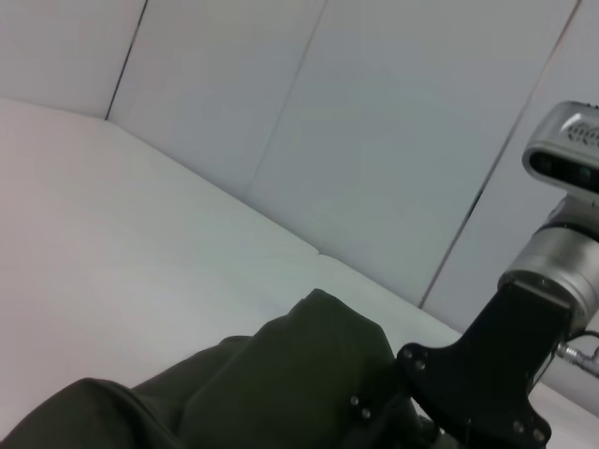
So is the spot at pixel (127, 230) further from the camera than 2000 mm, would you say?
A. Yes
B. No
B.

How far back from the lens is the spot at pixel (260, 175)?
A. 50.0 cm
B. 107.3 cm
B.

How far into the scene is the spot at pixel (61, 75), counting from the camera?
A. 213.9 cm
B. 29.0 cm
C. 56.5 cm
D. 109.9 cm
D.

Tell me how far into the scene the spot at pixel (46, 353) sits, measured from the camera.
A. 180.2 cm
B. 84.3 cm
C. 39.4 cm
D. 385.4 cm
C.

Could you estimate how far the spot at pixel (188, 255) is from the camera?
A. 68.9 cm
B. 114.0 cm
A.

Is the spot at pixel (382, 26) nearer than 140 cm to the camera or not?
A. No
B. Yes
B.

